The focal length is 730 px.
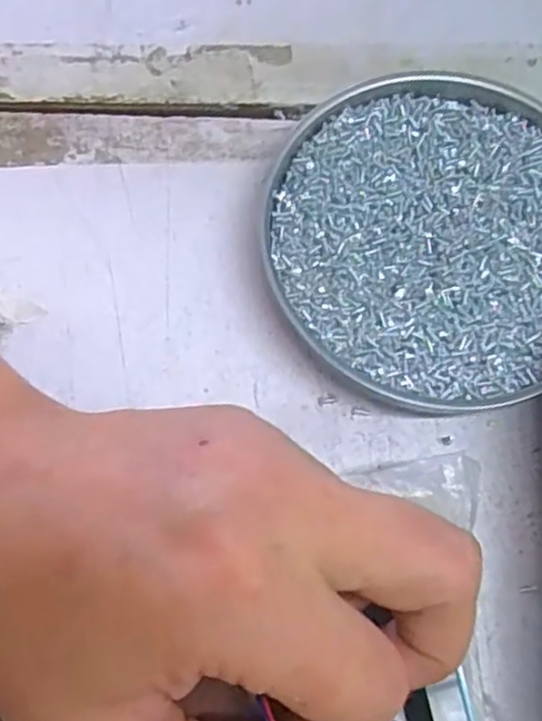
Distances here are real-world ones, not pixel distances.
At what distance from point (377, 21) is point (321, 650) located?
27.7 cm

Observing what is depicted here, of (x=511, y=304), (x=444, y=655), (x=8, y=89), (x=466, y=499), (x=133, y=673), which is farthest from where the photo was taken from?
(x=8, y=89)

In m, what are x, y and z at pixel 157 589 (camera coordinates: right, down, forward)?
(-0.021, 0.043, 0.137)

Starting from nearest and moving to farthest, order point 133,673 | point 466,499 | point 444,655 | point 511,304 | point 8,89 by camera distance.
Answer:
1. point 133,673
2. point 444,655
3. point 466,499
4. point 511,304
5. point 8,89

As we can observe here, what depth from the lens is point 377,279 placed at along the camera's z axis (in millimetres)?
277

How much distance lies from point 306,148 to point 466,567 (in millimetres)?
182

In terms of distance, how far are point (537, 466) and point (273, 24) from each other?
0.219 m

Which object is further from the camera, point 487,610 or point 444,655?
point 487,610

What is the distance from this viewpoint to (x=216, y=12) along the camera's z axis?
1.063 ft

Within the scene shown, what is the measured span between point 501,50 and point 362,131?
0.282 ft

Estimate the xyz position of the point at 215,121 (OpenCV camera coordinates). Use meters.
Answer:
(-0.023, -0.101, 0.309)

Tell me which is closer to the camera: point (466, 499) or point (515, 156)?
point (466, 499)

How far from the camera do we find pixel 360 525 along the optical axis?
0.501 ft

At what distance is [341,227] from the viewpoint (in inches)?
11.03

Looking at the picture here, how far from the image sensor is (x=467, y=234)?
281mm

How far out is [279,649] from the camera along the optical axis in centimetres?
13.6

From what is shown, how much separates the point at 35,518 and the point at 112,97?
8.35 inches

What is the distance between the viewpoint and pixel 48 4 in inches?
12.67

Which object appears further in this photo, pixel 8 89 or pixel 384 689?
pixel 8 89

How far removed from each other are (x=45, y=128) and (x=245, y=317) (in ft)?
0.389

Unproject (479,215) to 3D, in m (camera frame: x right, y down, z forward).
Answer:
(0.082, -0.057, 0.283)

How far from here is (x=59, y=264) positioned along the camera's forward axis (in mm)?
289

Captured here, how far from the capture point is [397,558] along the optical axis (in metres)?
0.153
